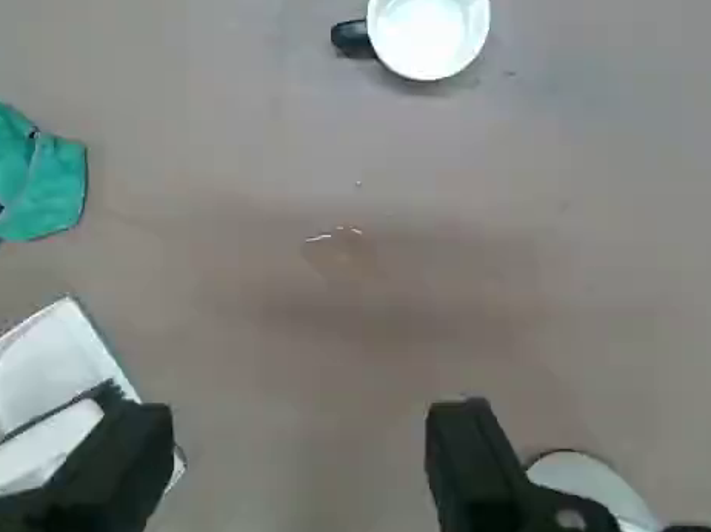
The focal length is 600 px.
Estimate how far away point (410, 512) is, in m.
0.647
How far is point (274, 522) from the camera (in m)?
0.654
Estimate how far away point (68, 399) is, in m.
0.638
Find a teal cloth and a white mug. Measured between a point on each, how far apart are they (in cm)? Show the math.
Teal cloth: pixel (34, 171), depth ≈ 55.3 cm
White mug: pixel (427, 22), depth ≈ 52.6 cm
Offset in the image plane ≈ 38.5 cm
Depth offset = 55.3 − 52.6 = 2.7 cm
Distance = √(offset in the image plane² + depth offset²) = √(38.5² + 2.7²) = 38.6 cm
